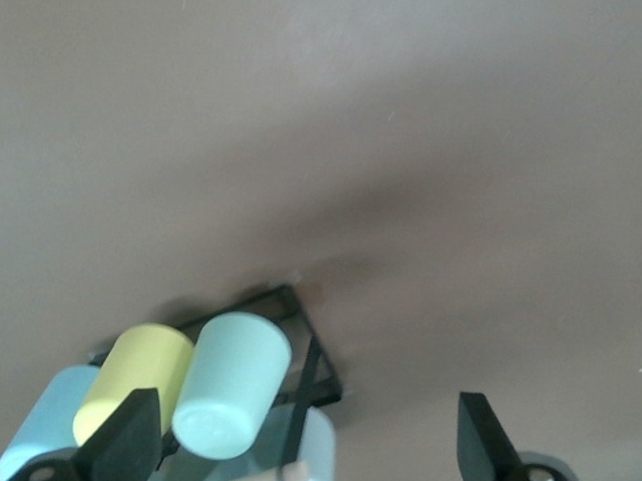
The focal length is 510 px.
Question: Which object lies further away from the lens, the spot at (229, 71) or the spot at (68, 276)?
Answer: The spot at (68, 276)

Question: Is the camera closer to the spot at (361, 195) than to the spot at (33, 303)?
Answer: Yes

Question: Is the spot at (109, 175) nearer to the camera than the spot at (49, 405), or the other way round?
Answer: The spot at (49, 405)

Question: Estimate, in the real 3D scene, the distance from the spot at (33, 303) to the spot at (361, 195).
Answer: Approx. 13.5 inches

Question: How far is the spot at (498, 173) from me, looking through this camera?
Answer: Approx. 16.8 inches

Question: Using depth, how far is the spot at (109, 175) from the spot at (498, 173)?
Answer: Approx. 13.6 inches

